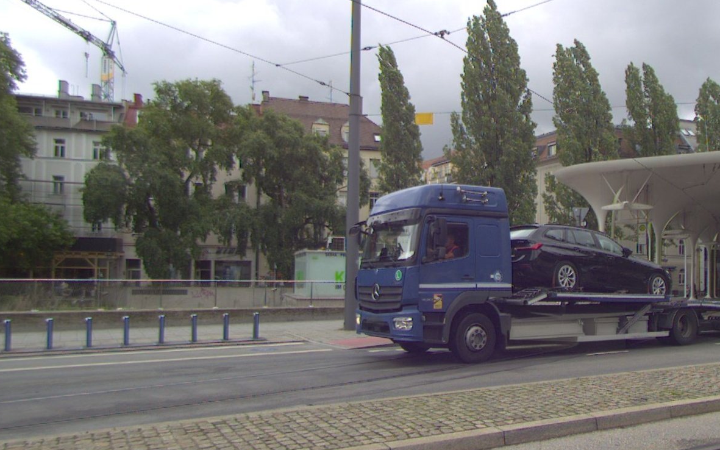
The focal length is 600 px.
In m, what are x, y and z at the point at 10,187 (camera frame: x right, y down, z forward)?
(-29.03, -2.91, 55.62)

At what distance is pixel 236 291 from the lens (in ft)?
168

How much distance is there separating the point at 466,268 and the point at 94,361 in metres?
6.39

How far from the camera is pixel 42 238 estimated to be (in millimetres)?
52728

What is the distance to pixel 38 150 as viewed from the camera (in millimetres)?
62003

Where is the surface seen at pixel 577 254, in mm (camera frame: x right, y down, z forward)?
(4631, 589, 12270)

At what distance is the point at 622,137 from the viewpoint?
67209 millimetres

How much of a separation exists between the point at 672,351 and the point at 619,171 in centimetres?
1962

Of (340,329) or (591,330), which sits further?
(340,329)

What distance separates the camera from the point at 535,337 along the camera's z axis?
422 inches

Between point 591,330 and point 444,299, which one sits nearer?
point 444,299

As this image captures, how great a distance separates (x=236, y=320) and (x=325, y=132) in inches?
1576

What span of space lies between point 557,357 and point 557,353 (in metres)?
0.33

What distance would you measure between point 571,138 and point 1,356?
57.7m

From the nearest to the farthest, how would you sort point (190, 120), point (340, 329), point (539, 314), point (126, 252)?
1. point (539, 314)
2. point (340, 329)
3. point (190, 120)
4. point (126, 252)

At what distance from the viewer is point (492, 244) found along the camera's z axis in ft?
34.3

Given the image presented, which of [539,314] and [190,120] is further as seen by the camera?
[190,120]

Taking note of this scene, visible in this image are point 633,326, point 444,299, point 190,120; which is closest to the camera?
point 444,299

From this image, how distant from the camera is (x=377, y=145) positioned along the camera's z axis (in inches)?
2306

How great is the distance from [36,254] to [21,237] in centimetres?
342

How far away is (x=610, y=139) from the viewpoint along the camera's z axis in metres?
61.5

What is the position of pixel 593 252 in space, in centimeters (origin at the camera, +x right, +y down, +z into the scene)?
(476, 52, 1171)

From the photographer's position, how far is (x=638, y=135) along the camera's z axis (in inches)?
2534
